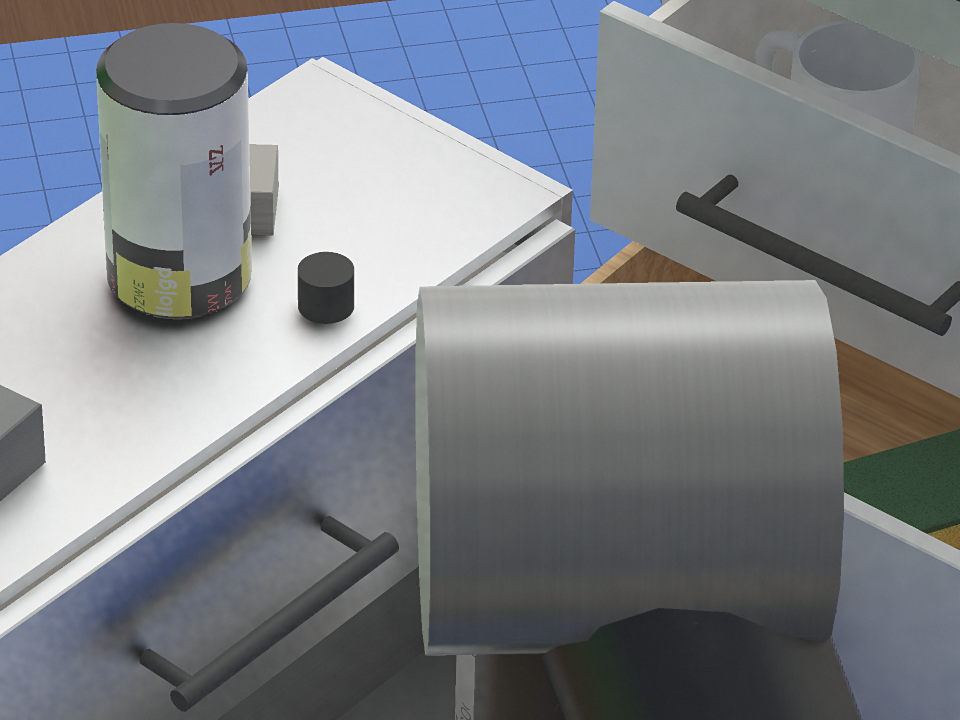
the surface at column 853, row 470 observed depth = 213 cm.
sensor-to-surface at column 874, row 451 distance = 220 cm.
camera-to-can at column 175, row 170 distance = 174 cm.
the cylinder at column 326, row 287 depth estimate = 178 cm.
depth difference (the surface at column 396, row 654 farther than the surface at column 637, row 293) = 88 cm.
the surface at column 959, row 661 observed depth = 196 cm.
